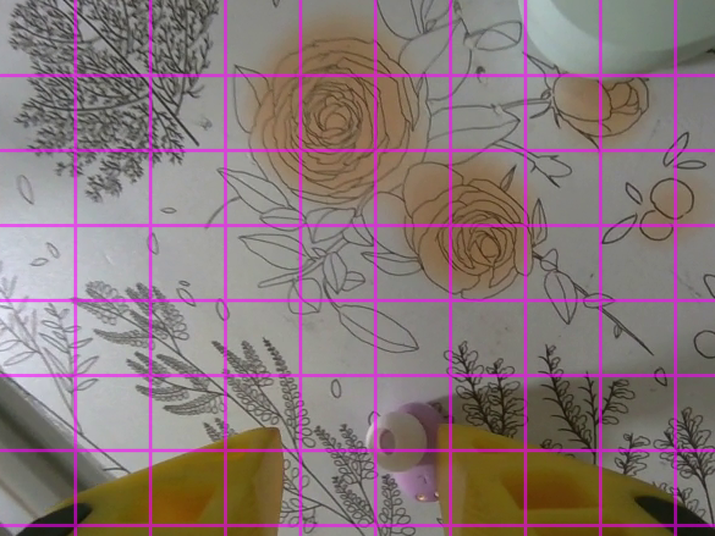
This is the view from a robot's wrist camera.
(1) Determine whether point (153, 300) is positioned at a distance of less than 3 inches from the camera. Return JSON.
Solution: {"result": false}
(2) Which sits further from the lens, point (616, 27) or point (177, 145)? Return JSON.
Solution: {"result": "point (177, 145)"}
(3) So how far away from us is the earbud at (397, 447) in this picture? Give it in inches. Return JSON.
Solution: {"result_in": 3.9}
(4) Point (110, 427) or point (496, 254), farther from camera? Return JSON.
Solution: {"result": "point (110, 427)"}
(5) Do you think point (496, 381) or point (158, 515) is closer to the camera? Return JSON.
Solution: {"result": "point (158, 515)"}
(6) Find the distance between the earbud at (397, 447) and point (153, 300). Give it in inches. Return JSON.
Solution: {"result_in": 2.8}
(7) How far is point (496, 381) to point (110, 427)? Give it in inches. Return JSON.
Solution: {"result_in": 4.0}
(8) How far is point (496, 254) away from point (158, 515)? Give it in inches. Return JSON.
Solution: {"result_in": 3.2}
